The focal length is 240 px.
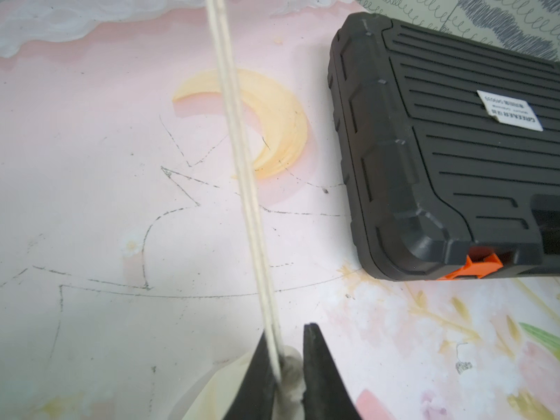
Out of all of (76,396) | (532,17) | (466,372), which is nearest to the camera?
(76,396)

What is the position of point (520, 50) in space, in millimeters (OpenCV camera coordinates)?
(389, -241, 353)

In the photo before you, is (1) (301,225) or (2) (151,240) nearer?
(2) (151,240)

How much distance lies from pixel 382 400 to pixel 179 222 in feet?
0.691

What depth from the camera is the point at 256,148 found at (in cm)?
25.2

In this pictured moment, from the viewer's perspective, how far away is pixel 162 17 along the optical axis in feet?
1.000

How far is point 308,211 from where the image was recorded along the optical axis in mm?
233

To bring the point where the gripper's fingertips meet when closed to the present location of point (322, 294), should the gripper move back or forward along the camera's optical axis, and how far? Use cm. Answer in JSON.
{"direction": "forward", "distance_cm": 10.8}

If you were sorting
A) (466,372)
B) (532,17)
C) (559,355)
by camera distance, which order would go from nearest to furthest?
(466,372), (559,355), (532,17)

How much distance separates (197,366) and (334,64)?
0.310m

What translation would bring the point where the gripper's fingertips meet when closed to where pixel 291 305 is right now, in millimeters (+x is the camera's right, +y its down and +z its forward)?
(5, 25, 100)

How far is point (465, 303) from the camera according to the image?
0.224 m

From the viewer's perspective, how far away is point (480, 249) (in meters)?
0.162

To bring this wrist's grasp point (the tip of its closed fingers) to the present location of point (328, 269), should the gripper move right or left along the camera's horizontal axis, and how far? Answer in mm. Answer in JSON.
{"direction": "right", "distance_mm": 39}

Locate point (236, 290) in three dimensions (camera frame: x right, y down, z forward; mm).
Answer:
(-35, 61, 194)

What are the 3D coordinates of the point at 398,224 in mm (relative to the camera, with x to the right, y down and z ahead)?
(84, 9, 164)

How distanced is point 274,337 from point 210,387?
4.57 inches

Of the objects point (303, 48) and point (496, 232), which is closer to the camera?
point (496, 232)

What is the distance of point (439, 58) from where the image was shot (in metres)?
0.247

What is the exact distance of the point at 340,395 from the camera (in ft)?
0.202

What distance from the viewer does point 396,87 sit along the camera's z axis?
0.691 ft

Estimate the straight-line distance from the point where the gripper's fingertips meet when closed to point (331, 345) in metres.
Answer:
0.114

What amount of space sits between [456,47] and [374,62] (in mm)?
135

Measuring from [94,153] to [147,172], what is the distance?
0.158 feet

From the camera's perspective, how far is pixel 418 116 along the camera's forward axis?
0.199 meters

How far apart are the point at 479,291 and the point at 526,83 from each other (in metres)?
0.244

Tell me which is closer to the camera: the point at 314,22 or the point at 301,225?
the point at 301,225
